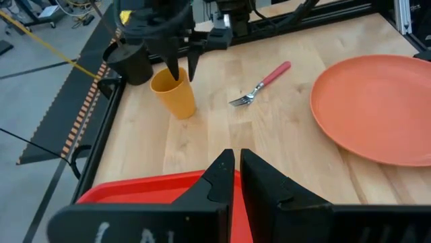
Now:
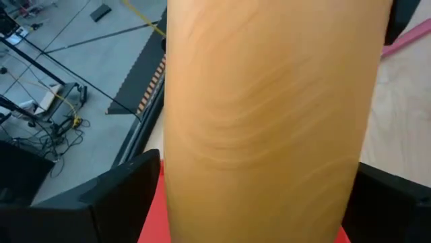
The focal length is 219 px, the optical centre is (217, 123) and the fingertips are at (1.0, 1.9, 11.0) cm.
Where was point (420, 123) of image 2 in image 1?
[287, 124]
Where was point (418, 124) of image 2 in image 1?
[286, 124]
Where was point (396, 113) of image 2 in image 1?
[274, 118]
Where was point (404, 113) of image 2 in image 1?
[278, 118]
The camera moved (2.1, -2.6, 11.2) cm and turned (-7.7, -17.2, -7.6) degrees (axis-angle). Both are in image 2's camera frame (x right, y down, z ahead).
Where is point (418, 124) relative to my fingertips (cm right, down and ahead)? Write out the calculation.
Same point in image 1: (286, 124)
Lens distortion: small
With the camera's turn undone = (286, 124) rotated by (7.7, 17.2, 7.6) degrees = (370, 108)
Shift in x = 370 − 418 = -48 px
Pixels from centre = 370 − 217 = 153 px
Depth = (focal length × move right − pixels from centre × move ahead) / shift = (219 × 2.1 − 153 × 11.2) / (-48) = (459.9 − 1713.6) / (-48) = -1253.7 / (-48) = 26.1 cm
Right of the camera ≈ 24.4 cm
Down from the camera ≈ 0.1 cm
Offset = (right, down, depth) − fingertips = (24.4, 0.1, 26.1) − (1.0, 1.9, 11.0) = (23.4, -1.8, 15.1) cm
Is that point where the fingertips would close? no
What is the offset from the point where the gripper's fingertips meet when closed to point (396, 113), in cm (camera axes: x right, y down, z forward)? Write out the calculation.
Same point in image 1: (274, 118)
Lens distortion: small
With the camera's turn undone = (274, 118) rotated by (7.7, 17.2, 7.6) degrees = (356, 99)
Shift in x = 356 − 396 = -40 px
Pixels from centre = 356 − 217 = 139 px
Depth = (focal length × move right − pixels from centre × move ahead) / shift = (219 × 2.1 − 139 × 11.2) / (-40) = (459.9 − 1556.8) / (-40) = -1096.9 / (-40) = 27.4 cm
Right of the camera ≈ 22.7 cm
Down from the camera ≈ -1.3 cm
Offset = (right, down, depth) − fingertips = (22.7, -1.3, 27.4) − (1.0, 1.9, 11.0) = (21.7, -3.2, 16.4) cm
Is that point where the fingertips would close? no
